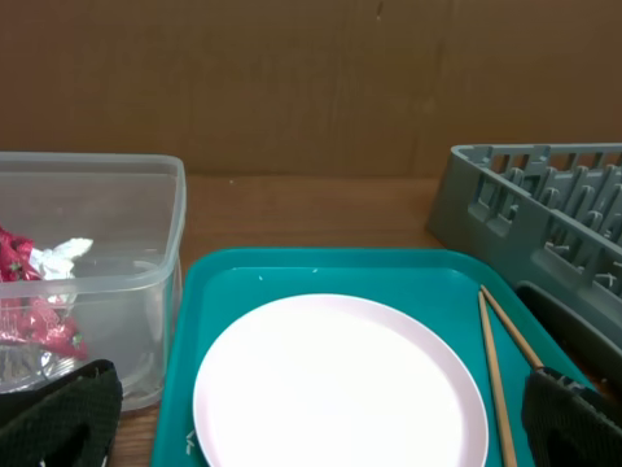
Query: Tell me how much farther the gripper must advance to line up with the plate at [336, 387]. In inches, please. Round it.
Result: About 6 inches, forward only.
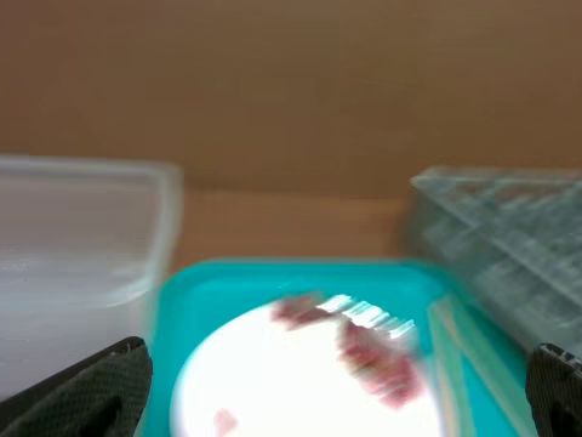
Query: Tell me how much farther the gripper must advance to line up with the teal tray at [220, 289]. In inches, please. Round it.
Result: About 10 inches, forward only.
